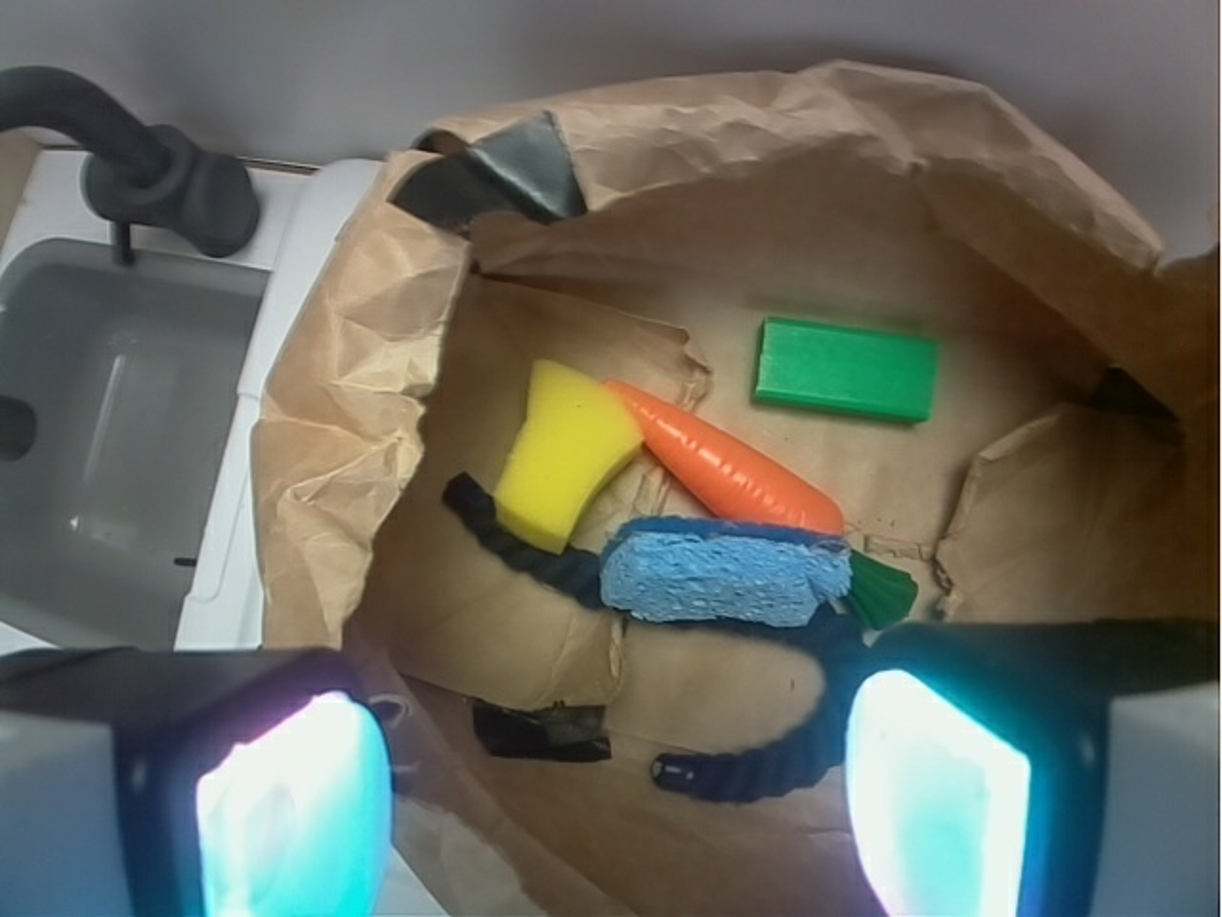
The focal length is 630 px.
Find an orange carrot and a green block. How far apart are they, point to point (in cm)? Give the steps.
Orange carrot: pixel (730, 461), depth: about 21.2 cm
Green block: pixel (844, 369), depth: about 22.0 cm
Offset across the image: about 5.4 cm
Depth offset = 22.0 - 21.2 = 0.8 cm
Straight-line distance = sqrt(offset across the image^2 + depth offset^2) = sqrt(5.4^2 + 0.8^2) = 5.5 cm
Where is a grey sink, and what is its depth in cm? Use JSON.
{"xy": [105, 440], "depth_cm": 33.9}
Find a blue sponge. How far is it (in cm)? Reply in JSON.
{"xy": [726, 572], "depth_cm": 18.4}
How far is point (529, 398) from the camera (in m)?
0.209
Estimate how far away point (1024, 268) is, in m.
0.174
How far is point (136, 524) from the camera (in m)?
0.334
